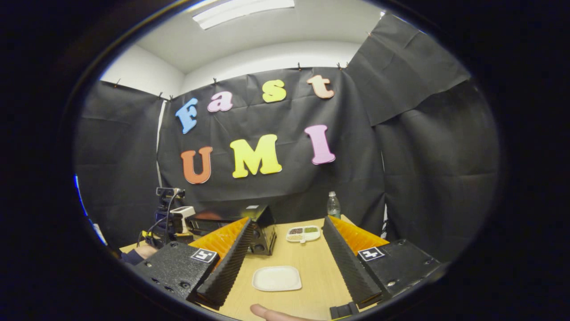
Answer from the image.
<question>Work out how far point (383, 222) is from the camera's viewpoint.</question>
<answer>85.2 cm</answer>
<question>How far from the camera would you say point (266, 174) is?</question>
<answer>96.1 cm</answer>
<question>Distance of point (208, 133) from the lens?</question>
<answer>99.1 cm</answer>
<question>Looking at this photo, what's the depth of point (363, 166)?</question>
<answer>89.7 cm</answer>
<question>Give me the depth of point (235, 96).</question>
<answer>102.6 cm</answer>
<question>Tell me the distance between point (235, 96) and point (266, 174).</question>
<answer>77.4 cm</answer>
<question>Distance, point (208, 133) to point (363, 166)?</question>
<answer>119.7 cm</answer>
